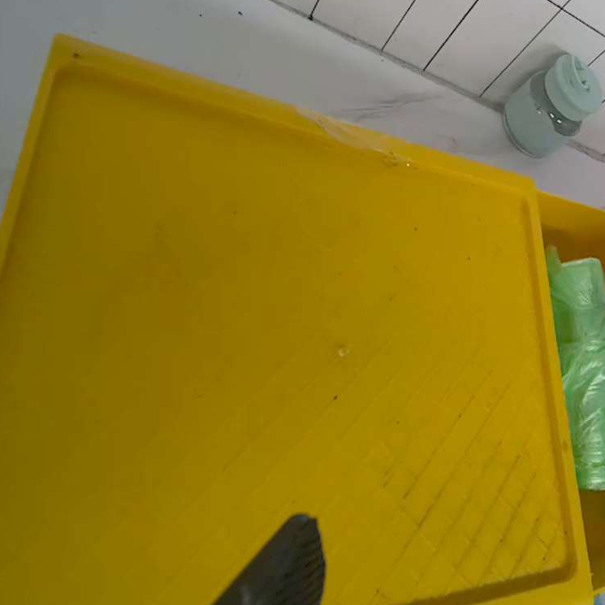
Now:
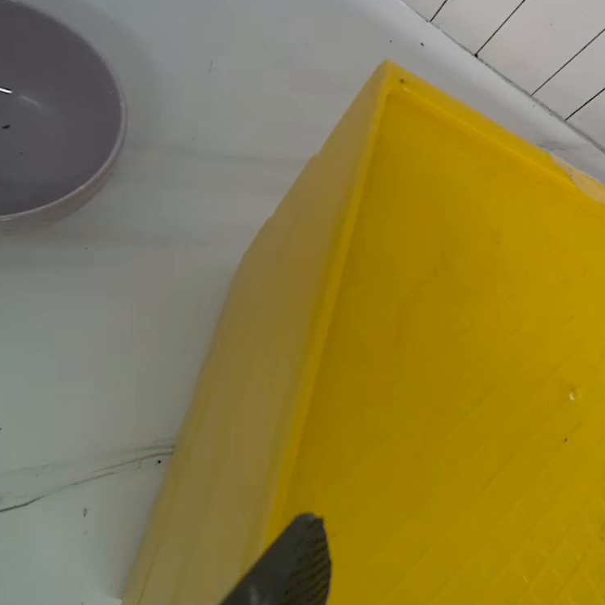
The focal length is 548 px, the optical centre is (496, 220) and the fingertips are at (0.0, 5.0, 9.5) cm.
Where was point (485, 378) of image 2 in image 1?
[224, 355]
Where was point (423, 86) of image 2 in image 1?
[112, 57]
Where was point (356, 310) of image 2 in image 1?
[32, 314]
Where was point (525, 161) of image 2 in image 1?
[263, 119]
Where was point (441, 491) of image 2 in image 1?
[167, 480]
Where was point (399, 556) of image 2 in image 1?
[110, 558]
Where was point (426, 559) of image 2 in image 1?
[149, 552]
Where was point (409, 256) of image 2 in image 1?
[109, 244]
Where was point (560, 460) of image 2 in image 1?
[329, 419]
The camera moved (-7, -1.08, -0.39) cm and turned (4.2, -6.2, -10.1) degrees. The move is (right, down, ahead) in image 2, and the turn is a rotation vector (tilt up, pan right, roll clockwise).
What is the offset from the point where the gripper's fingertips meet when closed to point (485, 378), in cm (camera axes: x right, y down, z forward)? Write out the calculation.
Match in image 1: (224, 355)
Lens distortion: small
With the camera's turn undone = (224, 355) rotated by (-4.2, 6.2, 10.1) degrees = (268, 347)
Disparity in x = 268 - 485 = -217 px
Pixels from centre = 268 - 496 = -228 px
Depth = (focal length * move right - pixels from centre * move ahead) / disparity = (548 * (-7) - (-228) * (-0.39)) / (-217) = (-3836 - 88.92) / (-217) = -3924.92 / (-217) = 18.1 cm
Right of the camera ≈ -0.4 cm
Down from the camera ≈ 4.9 cm
Offset = (right, down, depth) - fingertips = (-0.4, 4.9, 18.1) - (0.0, 5.0, 9.5) = (-0.4, -0.1, 8.6) cm
Would the fingertips close on that exact spot? no
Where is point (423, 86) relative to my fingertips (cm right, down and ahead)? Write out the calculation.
Match in image 1: (112, 57)
Lens distortion: small
With the camera's turn undone = (112, 57) rotated by (-4.2, 6.2, 10.1) degrees = (229, 54)
Disparity in x = 229 - 423 = -194 px
Pixels from centre = 229 - 496 = -267 px
Depth = (focal length * move right - pixels from centre * move ahead) / disparity = (548 * (-7) - (-267) * (-0.39)) / (-194) = (-3836 - 104.13) / (-194) = -3940.13 / (-194) = 20.3 cm
Right of the camera ≈ -2.7 cm
Down from the camera ≈ -4.7 cm
Offset = (right, down, depth) - fingertips = (-2.7, -4.7, 20.3) - (0.0, 5.0, 9.5) = (-2.7, -9.7, 10.8) cm
Would the fingertips close on that exact spot? no
